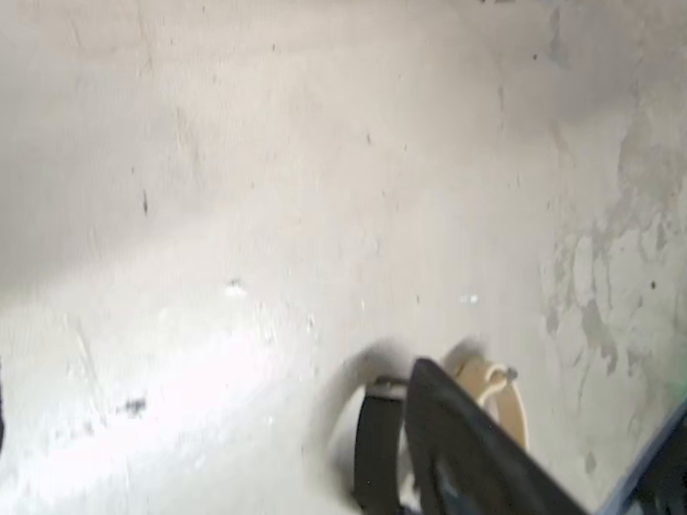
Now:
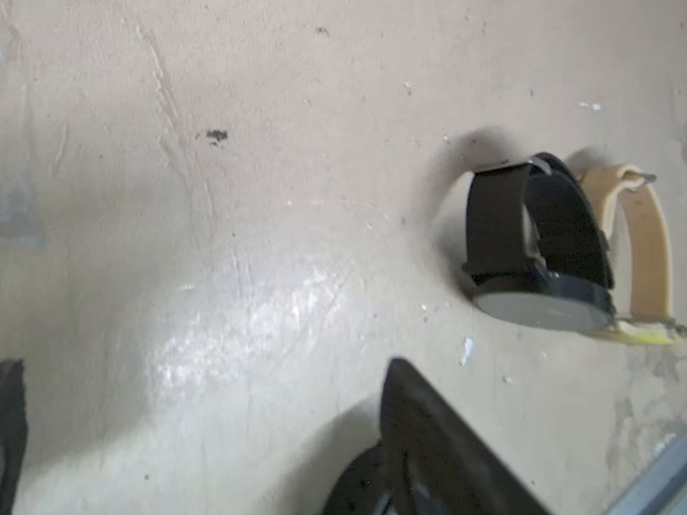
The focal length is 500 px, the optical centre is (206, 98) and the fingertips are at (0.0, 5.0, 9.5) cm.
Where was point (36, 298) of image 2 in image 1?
out of view
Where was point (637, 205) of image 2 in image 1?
[504, 395]
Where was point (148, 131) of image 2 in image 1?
[71, 416]
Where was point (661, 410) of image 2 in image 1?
out of view
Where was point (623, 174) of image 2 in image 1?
[491, 375]
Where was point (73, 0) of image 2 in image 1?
[6, 304]
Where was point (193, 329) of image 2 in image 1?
out of view
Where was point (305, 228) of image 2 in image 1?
[213, 476]
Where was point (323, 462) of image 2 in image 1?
out of view
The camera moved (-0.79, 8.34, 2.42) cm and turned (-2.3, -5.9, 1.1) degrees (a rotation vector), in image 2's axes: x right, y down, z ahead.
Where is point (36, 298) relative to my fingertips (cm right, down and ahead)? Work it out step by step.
Same point in image 1: out of view, so can't triangulate
Depth by eye ≈ 13.0 cm
Right of the camera ≈ -4.4 cm
Down from the camera ≈ 4.9 cm
From the fingertips = (right, down, depth) - fingertips = (-4.4, 4.9, 13.0) - (0.0, 5.0, 9.5) = (-4.4, -0.1, 3.5) cm
Between the fingers? no
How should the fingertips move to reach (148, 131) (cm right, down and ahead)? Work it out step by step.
Same point in image 1: (71, 416)
Lens distortion: small
Without the rotation = (71, 416) rotated by (2.3, 5.9, -1.1) degrees = (133, 384)
Shift in y = 384 - 131 = 253 px
Pixels from centre = 384 - 98 = 286 px
Depth = (focal length · move down - pixels from centre · move ahead) / shift = (500 · 8.34 - 286 · 2.42) / 253 = (4170 - 692.12) / 253 = 3477.88 / 253 = 13.7 cm
Right of the camera = (x - centre x) · depth / focal length = (148 - 206) · 13.7 / 500 = -1.6 cm
Down from the camera = (y - centre y) · depth / focal length = (131 - 98) · 13.7 / 500 = 0.9 cm
From the fingertips = (right, down, depth) - fingertips = (-1.6, 0.9, 13.7) - (0.0, 5.0, 9.5) = (-1.6, -4.1, 4.2) cm
Between the fingers? no
